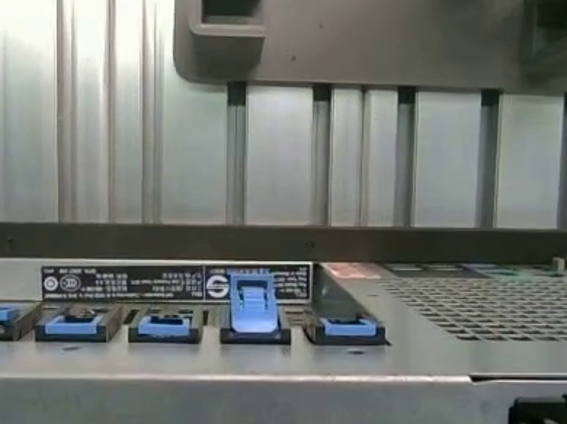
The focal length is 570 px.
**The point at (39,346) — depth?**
Approx. 11.4 cm

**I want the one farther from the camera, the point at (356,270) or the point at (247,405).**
The point at (356,270)

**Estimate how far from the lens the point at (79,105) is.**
Approx. 25.8 cm

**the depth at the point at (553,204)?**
Approx. 28.4 cm

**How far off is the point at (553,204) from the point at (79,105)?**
Approx. 22.8 cm

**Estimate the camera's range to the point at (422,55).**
Approx. 27.0 cm

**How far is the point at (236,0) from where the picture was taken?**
Approx. 24.4 cm

